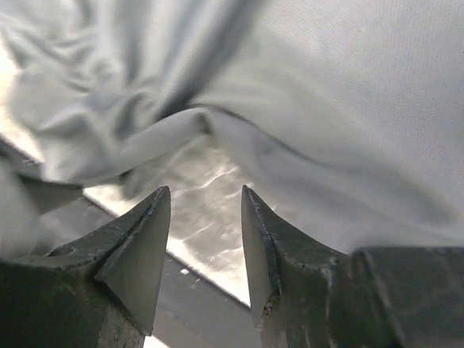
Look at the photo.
the cloth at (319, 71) side relative to gripper (left/right): right
the cloth forward separation from fingertips along the gripper's axis: 54 mm
